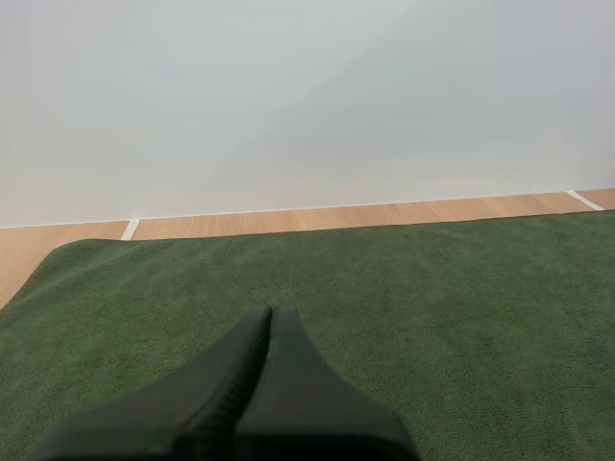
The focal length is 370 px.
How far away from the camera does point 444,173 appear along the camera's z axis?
498 millimetres

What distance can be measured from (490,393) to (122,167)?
0.435 metres

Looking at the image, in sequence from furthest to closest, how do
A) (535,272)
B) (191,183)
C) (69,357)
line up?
(191,183), (535,272), (69,357)

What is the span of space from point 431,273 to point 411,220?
0.114 meters

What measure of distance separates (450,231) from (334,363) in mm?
238

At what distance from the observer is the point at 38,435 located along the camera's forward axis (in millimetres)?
229

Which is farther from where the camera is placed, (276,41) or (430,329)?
(276,41)

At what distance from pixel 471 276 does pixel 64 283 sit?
39.4cm

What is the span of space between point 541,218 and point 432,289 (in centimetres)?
22.1

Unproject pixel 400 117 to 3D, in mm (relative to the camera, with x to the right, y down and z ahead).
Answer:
(104, -133, 450)

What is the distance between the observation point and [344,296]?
34.1 centimetres

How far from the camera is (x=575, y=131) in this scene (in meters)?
0.490

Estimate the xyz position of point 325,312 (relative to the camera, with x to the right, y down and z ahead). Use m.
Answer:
(0.010, 0.073, 0.323)

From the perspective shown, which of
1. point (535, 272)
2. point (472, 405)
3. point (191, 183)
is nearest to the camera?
point (472, 405)

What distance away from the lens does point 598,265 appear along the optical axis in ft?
1.249

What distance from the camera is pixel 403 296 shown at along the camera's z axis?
34.1 centimetres

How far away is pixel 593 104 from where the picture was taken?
18.61 inches

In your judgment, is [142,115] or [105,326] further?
[142,115]

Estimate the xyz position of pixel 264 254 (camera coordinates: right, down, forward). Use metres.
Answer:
(-0.053, 0.029, 0.398)

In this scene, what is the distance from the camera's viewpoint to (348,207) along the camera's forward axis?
50.2 centimetres

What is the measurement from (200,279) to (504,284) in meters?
0.291

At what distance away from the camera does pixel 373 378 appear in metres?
0.264

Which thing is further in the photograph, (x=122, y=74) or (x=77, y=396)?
(x=122, y=74)
